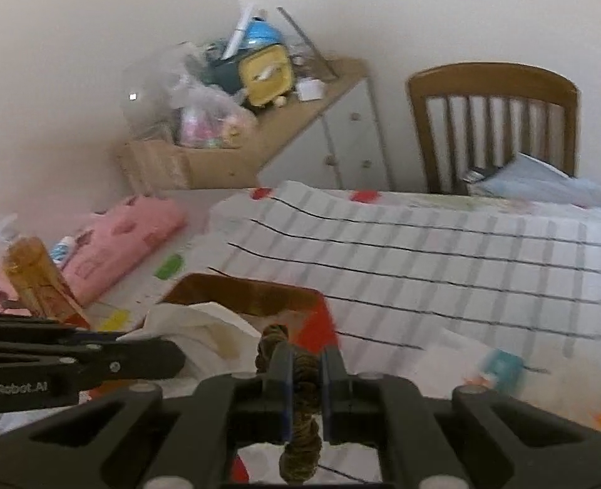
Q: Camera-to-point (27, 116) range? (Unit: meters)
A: 0.759 metres
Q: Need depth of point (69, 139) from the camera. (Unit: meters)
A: 0.848 metres
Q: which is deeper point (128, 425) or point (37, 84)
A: point (37, 84)
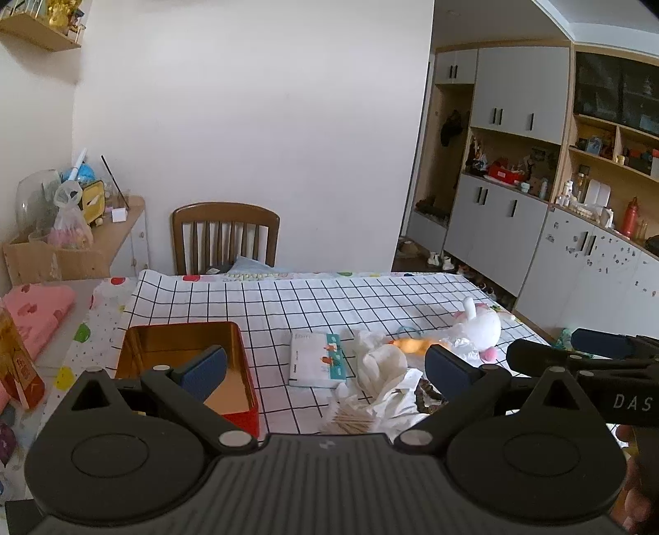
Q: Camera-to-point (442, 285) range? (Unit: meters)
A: 0.827 metres
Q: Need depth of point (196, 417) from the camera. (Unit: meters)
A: 0.067 metres
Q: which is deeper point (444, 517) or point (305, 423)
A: point (305, 423)
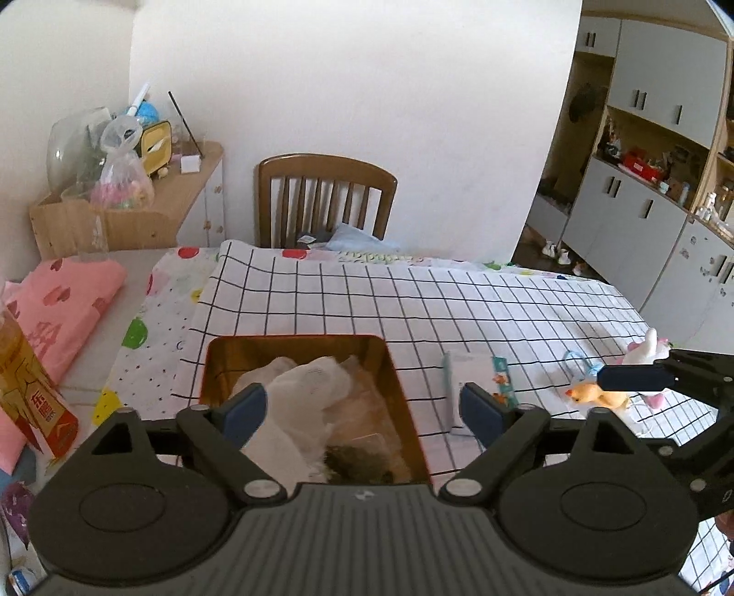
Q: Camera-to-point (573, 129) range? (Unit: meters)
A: 2.394 metres
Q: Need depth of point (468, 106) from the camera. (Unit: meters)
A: 1.050 metres
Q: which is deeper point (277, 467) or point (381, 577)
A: point (277, 467)
